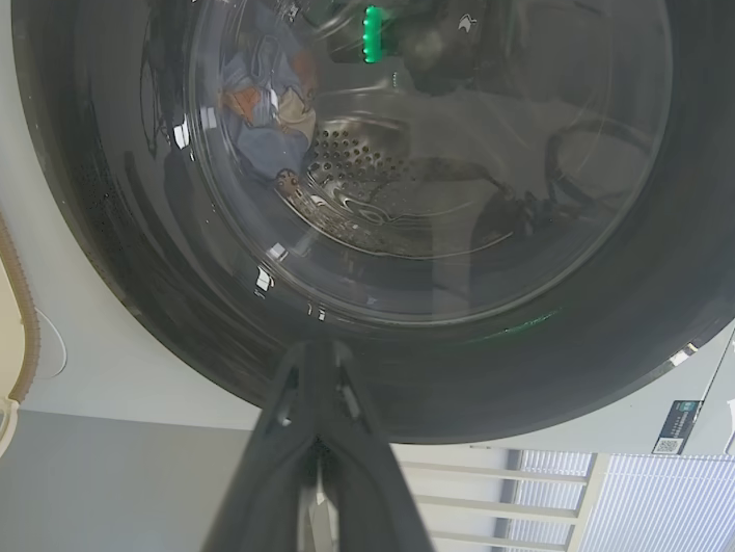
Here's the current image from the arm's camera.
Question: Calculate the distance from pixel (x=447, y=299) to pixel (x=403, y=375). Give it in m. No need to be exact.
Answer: Approximately 0.06 metres.

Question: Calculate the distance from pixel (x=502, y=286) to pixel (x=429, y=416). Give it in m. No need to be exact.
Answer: Approximately 0.11 metres.

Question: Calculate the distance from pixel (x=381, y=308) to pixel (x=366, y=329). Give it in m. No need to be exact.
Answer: Approximately 0.02 metres.

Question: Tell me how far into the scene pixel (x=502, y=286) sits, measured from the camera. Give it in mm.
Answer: Approximately 359 millimetres.

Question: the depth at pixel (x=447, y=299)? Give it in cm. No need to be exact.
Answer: Approximately 37 centimetres.

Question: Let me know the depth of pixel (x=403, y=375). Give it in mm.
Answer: Approximately 378 millimetres.

